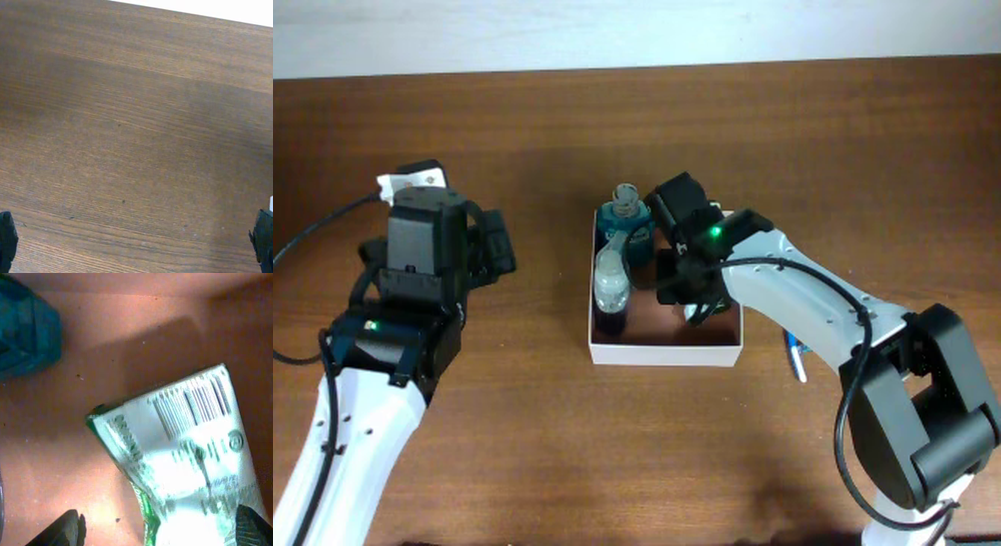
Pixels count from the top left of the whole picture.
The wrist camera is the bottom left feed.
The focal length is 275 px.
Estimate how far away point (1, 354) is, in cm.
9.2
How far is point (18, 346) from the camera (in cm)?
9.5
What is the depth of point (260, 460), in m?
0.131
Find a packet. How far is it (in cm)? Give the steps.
Location: (187, 459)
Opposite edges: (139, 504), (251, 460)
Apparent size = √((251 − 139)² + (504 − 460)²) = 120 px
True size ≈ 4.6 cm
Distance from the camera = focal length × true size ÷ apparent size = 275 × 4.6 ÷ 120 = 10.5 cm
